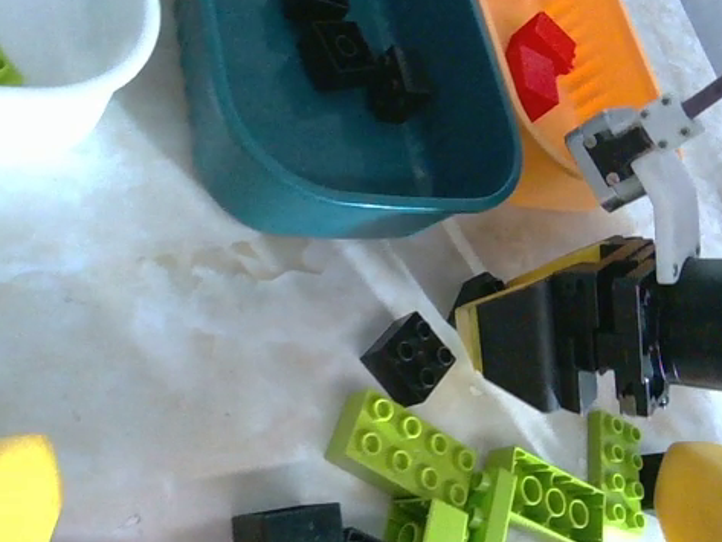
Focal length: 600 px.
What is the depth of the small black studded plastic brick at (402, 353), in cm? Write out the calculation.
Real size ≈ 3.3 cm
Edges: (383, 334), (434, 385)
Size in the image = sqrt((434 - 383)^2 + (385 - 334)^2) = 72 px
Distance = focal length * real size / size in the image = 600 * 3.3 / 72 = 27.5 cm
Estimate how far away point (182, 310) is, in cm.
25.3
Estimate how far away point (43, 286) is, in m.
0.228
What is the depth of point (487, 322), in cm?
27.4
